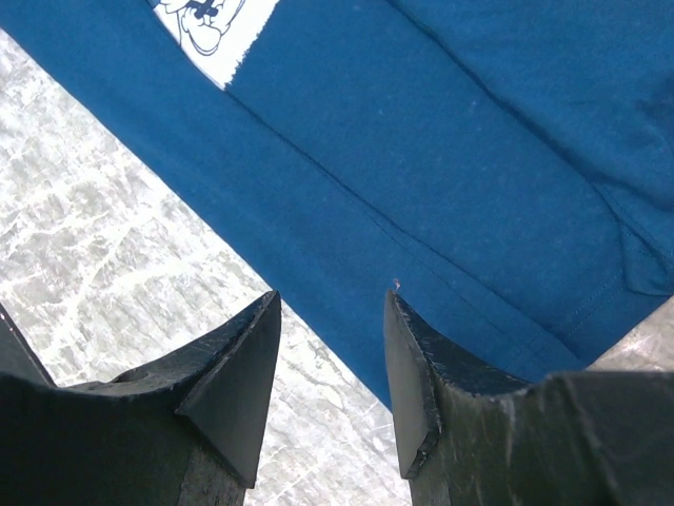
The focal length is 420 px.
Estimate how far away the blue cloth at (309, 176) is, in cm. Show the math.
Actual size ≈ 16.9 cm
Opposite edges: (237, 250), (439, 44)
Size in the image = √((439 - 237)² + (250 - 44)²) = 289 px
Depth = focal length · actual size / size in the image = 420 · 16.9 / 289 = 24.6 cm
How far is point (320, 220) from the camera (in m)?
0.248
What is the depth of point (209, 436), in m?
0.074
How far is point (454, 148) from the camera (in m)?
0.225
